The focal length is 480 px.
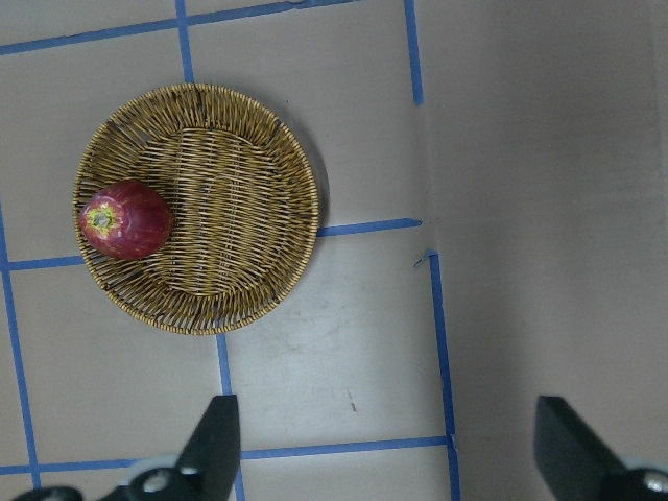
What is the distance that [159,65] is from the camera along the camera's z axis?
1.701 ft

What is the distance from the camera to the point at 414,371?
20.42 inches

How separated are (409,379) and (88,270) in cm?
37.2

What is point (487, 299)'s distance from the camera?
1.672 feet

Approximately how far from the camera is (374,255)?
1.689ft

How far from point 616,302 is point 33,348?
63.5cm

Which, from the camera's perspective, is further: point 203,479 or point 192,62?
point 192,62

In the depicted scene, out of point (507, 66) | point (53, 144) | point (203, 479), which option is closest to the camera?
point (203, 479)

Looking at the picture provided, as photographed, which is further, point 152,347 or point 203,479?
point 152,347

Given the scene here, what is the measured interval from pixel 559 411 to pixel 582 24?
0.488 m

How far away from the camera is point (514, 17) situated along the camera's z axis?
1.619ft

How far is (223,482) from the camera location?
131 mm

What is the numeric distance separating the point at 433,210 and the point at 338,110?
5.72 inches

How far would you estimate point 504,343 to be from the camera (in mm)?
511

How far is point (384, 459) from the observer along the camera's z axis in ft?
1.726

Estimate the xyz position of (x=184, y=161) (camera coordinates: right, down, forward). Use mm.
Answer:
(-163, -97, 517)

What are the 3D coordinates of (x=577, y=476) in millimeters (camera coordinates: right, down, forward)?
(59, 55, 119)

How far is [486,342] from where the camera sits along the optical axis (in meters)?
0.512

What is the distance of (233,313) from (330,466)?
20.0cm

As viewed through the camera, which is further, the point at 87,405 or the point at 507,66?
the point at 87,405

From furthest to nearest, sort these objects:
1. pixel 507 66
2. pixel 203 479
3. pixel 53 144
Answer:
pixel 53 144
pixel 507 66
pixel 203 479

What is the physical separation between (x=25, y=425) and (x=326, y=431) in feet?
1.127

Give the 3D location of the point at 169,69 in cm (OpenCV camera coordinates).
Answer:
(-17.9, -19.6, 51.8)
